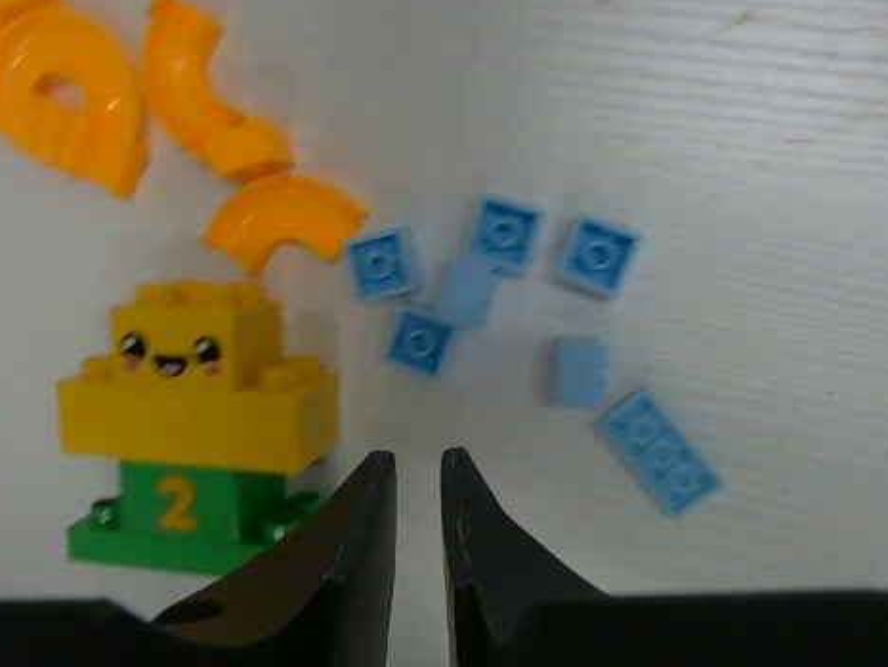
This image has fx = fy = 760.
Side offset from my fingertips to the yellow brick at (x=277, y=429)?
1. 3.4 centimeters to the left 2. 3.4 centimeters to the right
1.
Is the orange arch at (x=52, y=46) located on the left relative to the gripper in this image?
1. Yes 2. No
1.
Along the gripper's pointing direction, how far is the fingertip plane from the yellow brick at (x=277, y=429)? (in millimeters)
21 millimeters
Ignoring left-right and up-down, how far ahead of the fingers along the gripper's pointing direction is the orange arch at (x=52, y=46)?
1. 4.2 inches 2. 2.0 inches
1.
